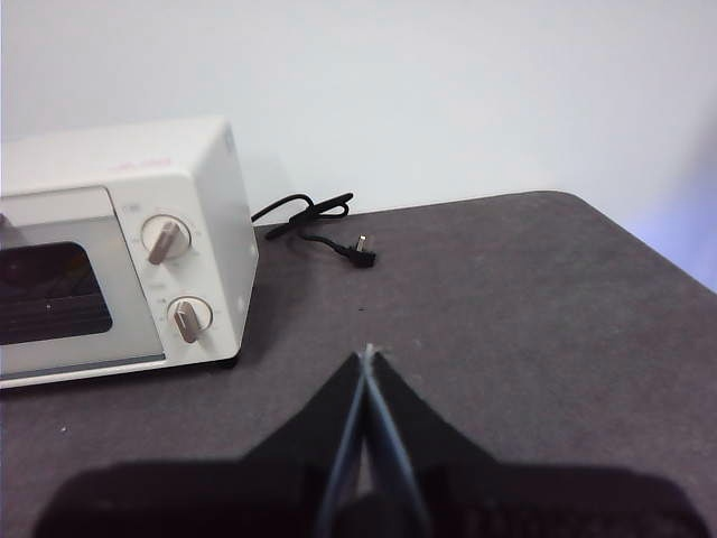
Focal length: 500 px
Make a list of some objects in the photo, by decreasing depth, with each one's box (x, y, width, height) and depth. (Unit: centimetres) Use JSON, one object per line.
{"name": "black power cord", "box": [251, 193, 125, 75], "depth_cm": 64.4}
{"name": "white toaster oven", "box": [0, 118, 258, 270], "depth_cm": 40.1}

